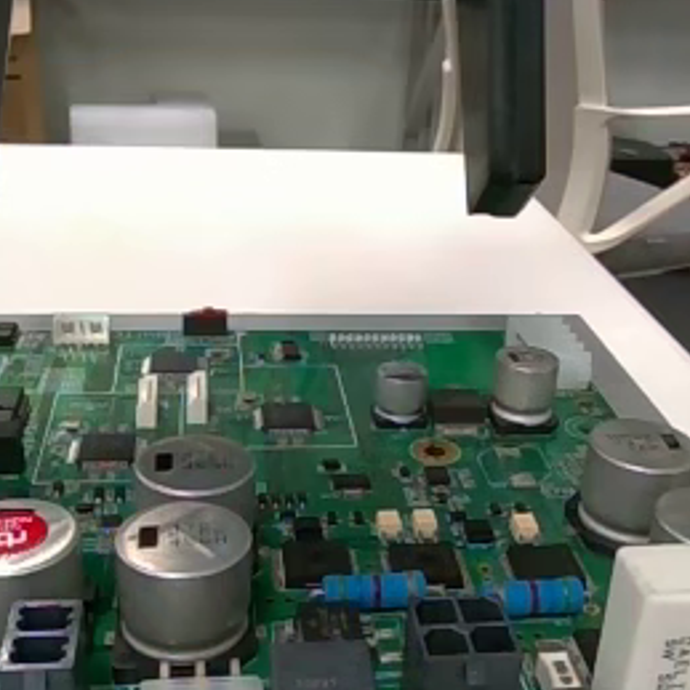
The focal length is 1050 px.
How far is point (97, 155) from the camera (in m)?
0.98
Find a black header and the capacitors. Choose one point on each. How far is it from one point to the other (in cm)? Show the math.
Black header: at (326, 678), depth: about 12.2 cm
Capacitors: at (177, 568), depth: about 13.3 cm
Difference across the image: about 2.2 cm
Depth difference = 13.3 - 12.2 = 1.1 cm
Straight-line distance = sqrt(difference across the image^2 + depth difference^2) = sqrt(2.2^2 + 1.1^2) = 2.5 cm
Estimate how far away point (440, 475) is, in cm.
18.6
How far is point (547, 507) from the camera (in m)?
0.18
